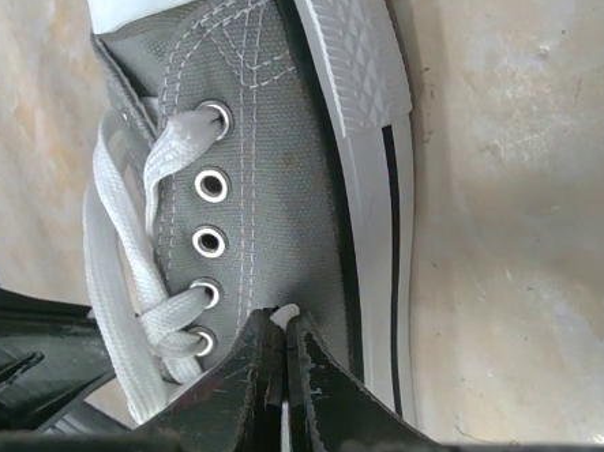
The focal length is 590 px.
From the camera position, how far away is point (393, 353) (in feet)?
0.56

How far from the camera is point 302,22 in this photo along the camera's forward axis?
0.417ft

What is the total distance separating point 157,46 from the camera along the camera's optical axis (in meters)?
0.14

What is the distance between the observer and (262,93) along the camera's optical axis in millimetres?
132

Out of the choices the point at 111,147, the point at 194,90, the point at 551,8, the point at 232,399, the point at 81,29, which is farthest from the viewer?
the point at 81,29

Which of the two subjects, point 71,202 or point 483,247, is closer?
point 483,247

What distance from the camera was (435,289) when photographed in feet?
0.54

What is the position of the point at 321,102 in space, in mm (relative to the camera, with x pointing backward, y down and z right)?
(-133, -27, 4)

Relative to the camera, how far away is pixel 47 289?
0.50 m

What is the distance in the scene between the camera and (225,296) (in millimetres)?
158

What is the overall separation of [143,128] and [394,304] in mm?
84

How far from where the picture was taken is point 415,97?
0.14 metres

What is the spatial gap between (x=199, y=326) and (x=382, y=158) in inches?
2.74

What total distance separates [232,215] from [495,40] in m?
0.07

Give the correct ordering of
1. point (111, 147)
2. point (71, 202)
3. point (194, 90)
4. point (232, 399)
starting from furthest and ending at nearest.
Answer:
point (71, 202) > point (111, 147) > point (194, 90) > point (232, 399)

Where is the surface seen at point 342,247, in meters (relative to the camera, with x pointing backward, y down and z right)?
(-0.145, 0.005, 0.010)

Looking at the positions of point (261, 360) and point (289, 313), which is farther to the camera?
point (289, 313)

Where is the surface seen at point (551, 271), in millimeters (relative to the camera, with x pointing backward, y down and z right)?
(-134, 11, 57)

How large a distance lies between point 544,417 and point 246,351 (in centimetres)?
8.9

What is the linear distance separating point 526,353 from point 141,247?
103 millimetres

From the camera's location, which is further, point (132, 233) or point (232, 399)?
point (132, 233)

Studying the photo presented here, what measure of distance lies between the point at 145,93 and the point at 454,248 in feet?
0.30

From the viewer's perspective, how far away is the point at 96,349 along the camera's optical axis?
20.3 cm
